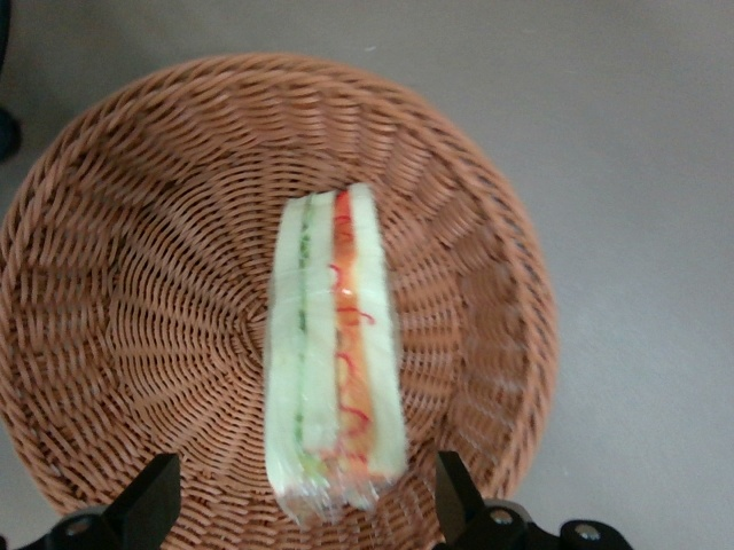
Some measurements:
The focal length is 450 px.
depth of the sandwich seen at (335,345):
210 mm
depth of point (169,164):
237 mm
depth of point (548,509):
280 mm
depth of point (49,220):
216 mm
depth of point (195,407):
269 mm
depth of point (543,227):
262 mm
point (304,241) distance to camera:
227 mm
